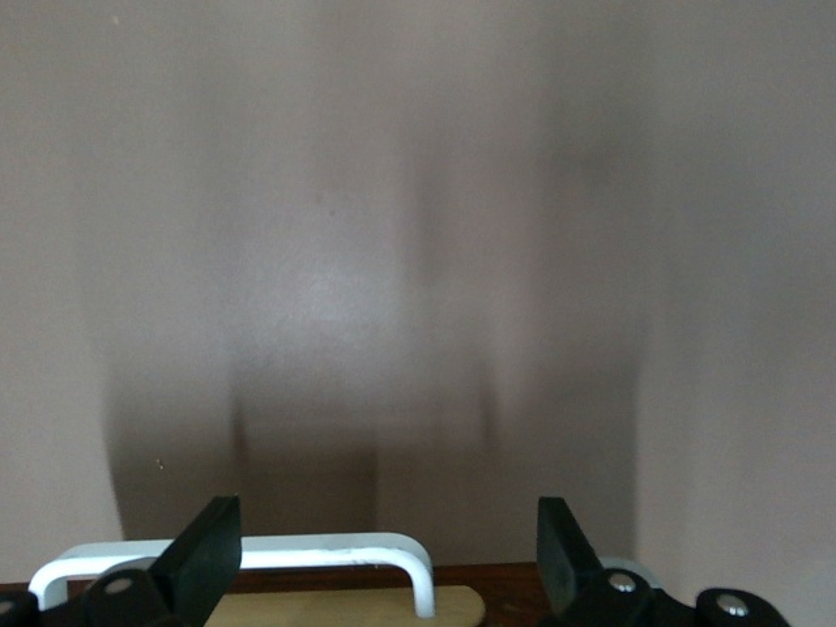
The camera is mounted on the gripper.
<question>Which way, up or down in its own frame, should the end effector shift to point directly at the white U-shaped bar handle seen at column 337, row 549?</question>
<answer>Shift down.</answer>
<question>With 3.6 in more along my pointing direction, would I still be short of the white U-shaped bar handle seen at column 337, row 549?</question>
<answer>no</answer>
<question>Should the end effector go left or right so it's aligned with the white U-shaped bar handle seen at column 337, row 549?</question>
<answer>That's left.</answer>
